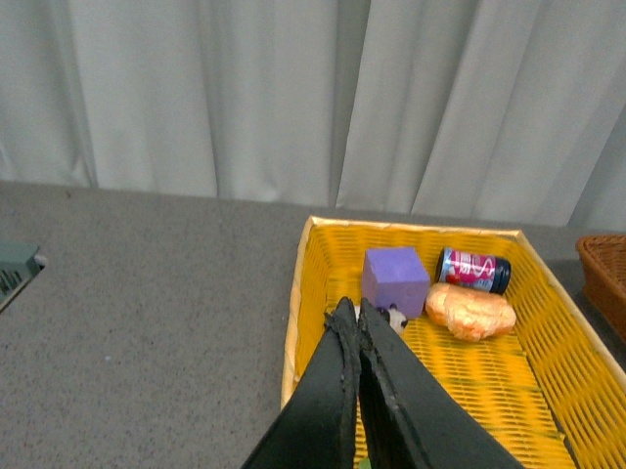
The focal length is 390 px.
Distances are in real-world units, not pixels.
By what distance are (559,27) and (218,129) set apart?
1.570ft

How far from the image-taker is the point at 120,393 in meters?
0.365

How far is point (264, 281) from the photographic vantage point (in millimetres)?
497

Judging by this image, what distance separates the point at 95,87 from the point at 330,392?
0.630 meters

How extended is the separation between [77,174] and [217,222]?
0.264 meters

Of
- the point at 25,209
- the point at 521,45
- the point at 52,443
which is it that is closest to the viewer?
the point at 52,443

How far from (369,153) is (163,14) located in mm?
328

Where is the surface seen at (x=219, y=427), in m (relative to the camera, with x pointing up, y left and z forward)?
(-0.165, 0.082, 0.343)

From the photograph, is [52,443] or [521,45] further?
[521,45]

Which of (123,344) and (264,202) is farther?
(264,202)

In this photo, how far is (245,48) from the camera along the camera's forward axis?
0.519 meters

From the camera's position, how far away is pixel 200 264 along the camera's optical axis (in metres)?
0.519

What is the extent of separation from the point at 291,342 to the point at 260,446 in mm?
284

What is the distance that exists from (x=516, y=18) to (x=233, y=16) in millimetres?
352

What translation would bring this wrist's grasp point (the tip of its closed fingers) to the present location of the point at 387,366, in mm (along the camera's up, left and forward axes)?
(-5, -4, -29)

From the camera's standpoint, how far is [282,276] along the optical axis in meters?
0.508

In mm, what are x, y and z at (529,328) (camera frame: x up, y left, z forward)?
(-98, -241, 430)

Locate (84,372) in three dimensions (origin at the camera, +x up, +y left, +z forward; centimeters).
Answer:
(-13.0, 22.3, 38.0)

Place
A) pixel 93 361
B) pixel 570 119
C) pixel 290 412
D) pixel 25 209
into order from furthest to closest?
pixel 25 209
pixel 570 119
pixel 93 361
pixel 290 412

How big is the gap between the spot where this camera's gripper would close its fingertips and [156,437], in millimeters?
313

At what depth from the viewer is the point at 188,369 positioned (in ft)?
1.273

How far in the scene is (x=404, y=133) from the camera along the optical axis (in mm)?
572

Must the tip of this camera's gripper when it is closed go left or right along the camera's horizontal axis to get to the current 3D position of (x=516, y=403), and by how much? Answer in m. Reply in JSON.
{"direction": "right", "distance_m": 0.187}

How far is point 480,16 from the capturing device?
1.513 feet

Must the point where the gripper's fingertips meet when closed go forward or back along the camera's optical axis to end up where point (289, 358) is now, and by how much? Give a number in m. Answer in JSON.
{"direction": "forward", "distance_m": 0.218}

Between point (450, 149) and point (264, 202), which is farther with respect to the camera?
point (264, 202)

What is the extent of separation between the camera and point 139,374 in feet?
1.252
